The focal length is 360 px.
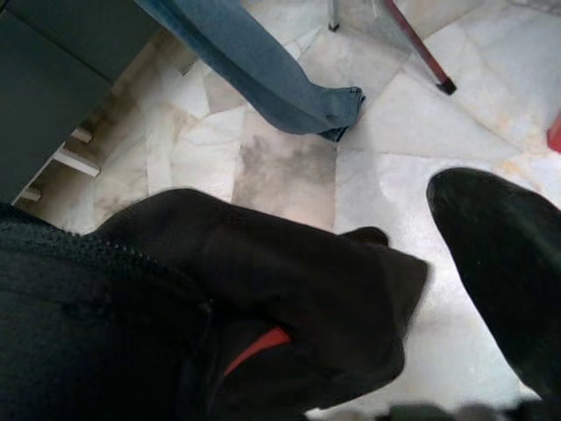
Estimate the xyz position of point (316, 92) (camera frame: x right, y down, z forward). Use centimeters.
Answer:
(5.6, -18.7, 58.1)

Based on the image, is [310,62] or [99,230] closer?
[99,230]

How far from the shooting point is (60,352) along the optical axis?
1.83 inches

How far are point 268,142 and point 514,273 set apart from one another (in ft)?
2.80

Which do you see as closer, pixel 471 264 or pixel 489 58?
pixel 471 264

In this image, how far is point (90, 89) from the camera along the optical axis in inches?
39.68

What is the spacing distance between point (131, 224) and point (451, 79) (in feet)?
2.46

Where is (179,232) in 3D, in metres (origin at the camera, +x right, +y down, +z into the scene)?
(-0.025, 0.007, 0.085)

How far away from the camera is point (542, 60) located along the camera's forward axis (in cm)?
61.2

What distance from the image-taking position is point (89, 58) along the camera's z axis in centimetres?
95.1

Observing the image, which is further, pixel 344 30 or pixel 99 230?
pixel 344 30

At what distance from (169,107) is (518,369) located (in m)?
1.21

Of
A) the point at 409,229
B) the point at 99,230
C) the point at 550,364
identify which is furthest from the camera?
the point at 409,229

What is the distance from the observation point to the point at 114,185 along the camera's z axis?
1181 millimetres

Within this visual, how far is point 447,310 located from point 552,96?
1.315 ft

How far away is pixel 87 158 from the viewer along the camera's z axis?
4.012 ft

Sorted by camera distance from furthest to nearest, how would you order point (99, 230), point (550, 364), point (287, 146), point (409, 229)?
point (287, 146), point (409, 229), point (99, 230), point (550, 364)

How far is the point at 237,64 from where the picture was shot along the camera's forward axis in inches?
19.46

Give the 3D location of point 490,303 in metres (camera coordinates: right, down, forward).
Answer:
(0.044, 0.021, 0.074)

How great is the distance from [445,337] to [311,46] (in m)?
0.74

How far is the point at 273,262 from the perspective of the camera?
9.0 cm

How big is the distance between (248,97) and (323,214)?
308 mm

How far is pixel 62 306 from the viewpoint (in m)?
0.05
